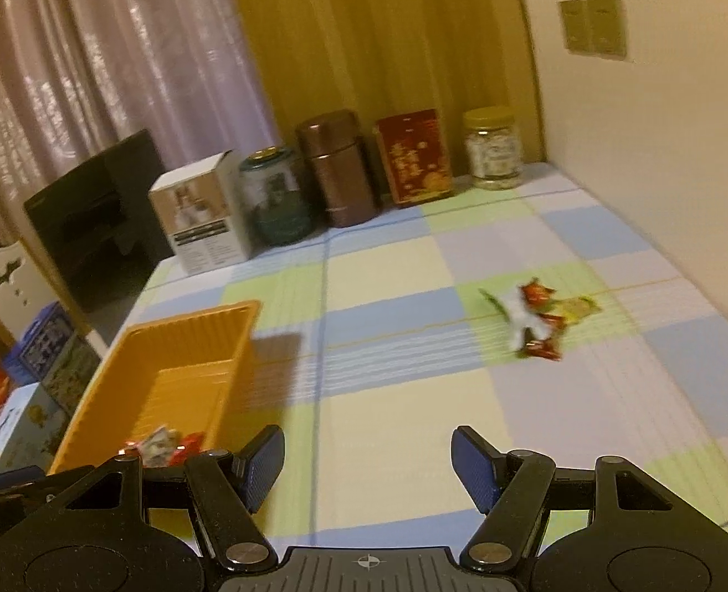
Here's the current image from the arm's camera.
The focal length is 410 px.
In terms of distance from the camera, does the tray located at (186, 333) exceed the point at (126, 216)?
no

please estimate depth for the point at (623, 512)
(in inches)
2.3 in

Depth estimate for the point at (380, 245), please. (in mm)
651 mm

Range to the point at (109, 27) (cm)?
118.8 cm

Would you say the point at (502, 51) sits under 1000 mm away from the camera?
yes

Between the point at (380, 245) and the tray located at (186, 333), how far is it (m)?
0.321 m

